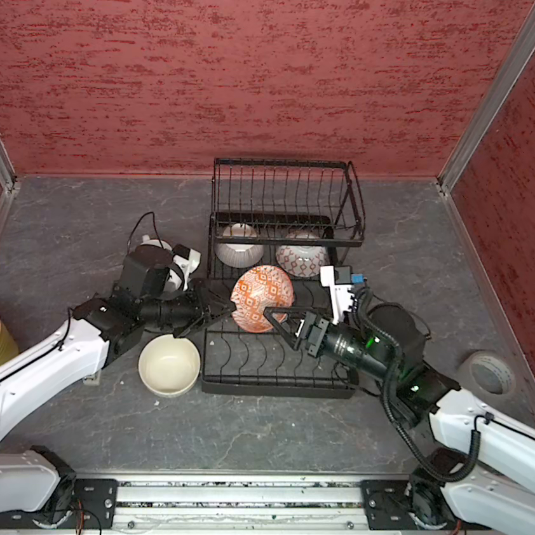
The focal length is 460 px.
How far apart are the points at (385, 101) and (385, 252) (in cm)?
35.8
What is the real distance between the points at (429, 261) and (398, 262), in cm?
8.0
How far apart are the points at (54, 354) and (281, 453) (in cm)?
48.7
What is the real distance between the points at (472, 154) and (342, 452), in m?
0.81
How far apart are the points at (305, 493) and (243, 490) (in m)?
0.10
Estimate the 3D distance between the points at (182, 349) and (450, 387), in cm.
47.0
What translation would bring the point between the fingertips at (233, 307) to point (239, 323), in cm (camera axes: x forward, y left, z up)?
-1.7, -1.0, -2.4
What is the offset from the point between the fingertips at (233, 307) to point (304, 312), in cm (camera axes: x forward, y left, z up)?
-10.6, -9.9, 1.1
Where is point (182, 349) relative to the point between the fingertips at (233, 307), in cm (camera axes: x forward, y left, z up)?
10.2, 9.4, -10.2
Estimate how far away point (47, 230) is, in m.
1.12
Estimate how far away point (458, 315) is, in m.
0.99
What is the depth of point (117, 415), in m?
0.85
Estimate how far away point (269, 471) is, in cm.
79.3
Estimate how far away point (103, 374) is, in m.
0.89
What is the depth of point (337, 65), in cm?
101.0
